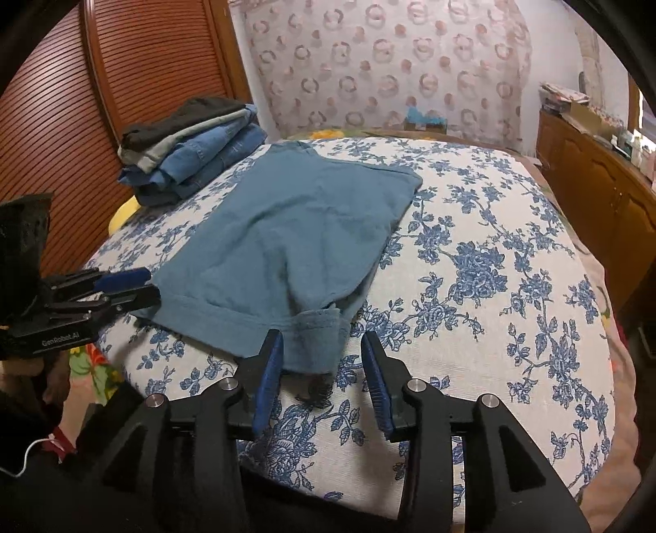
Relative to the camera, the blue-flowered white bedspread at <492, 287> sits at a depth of 0.155m.
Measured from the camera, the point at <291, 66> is 1.618m away.
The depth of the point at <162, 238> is 0.290m.
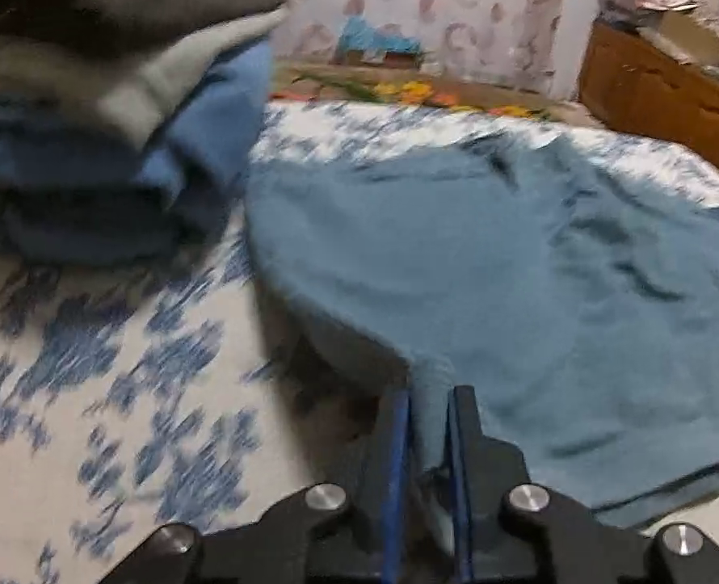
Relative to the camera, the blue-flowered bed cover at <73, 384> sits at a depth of 0.187m.
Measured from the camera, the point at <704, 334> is 0.238m away.
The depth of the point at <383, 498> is 0.079m.
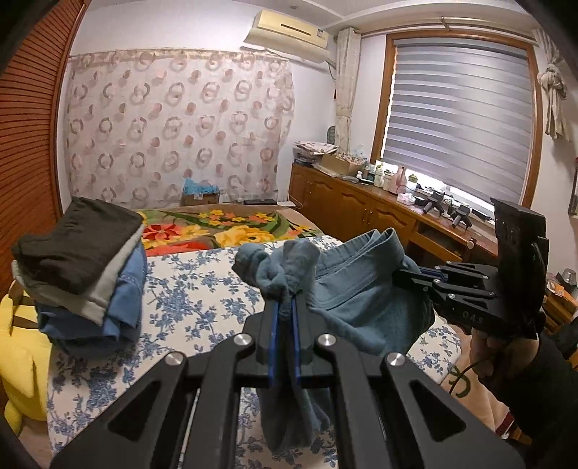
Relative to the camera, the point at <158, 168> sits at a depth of 1.710m.
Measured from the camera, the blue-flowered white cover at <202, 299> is 0.342m away.
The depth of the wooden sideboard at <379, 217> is 1.494m.
